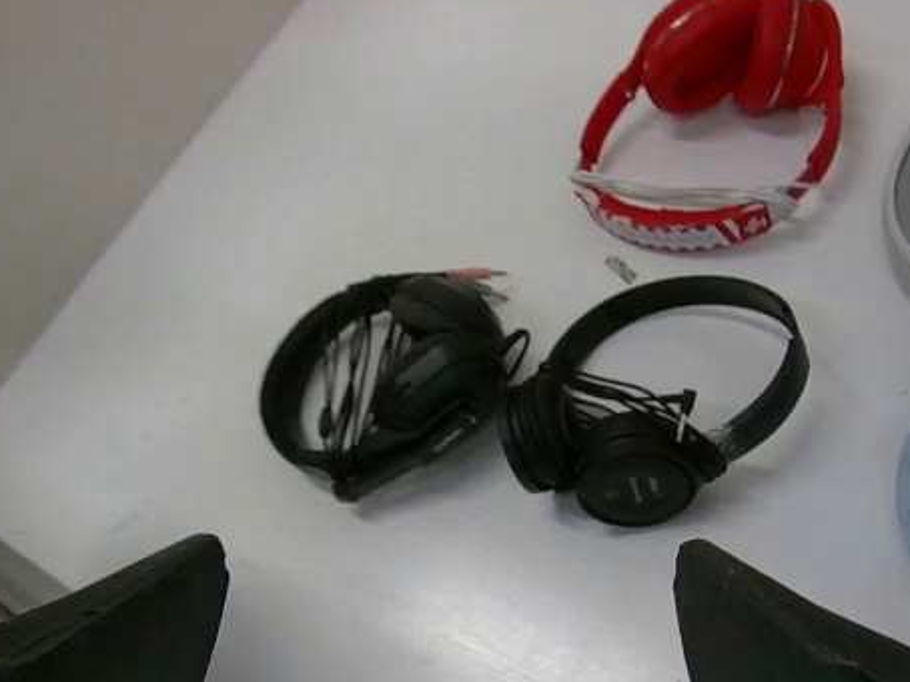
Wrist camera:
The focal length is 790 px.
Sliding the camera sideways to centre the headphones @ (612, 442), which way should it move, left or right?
Right.
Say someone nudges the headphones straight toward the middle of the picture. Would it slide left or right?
Left.
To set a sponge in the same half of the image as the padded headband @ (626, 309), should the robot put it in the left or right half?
Right.
